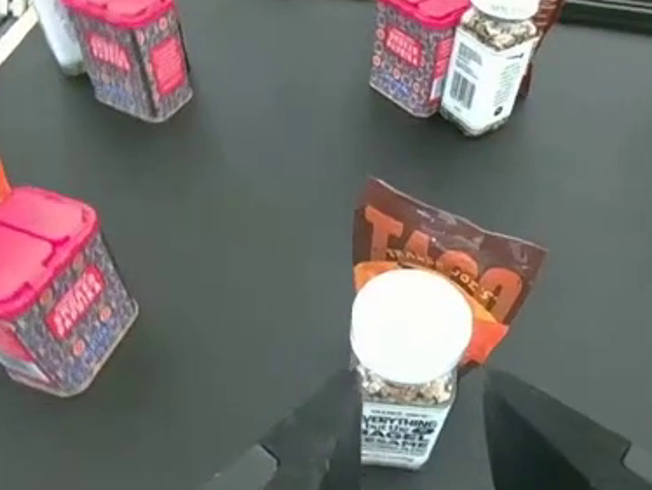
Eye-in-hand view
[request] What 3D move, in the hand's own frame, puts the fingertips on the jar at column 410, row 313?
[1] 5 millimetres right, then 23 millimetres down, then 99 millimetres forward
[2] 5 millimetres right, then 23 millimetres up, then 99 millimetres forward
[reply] 1
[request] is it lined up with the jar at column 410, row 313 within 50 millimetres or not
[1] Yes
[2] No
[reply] 1
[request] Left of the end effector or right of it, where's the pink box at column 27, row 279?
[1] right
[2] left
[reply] 2
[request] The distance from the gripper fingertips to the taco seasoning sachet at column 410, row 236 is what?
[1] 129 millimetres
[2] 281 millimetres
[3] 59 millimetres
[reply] 1
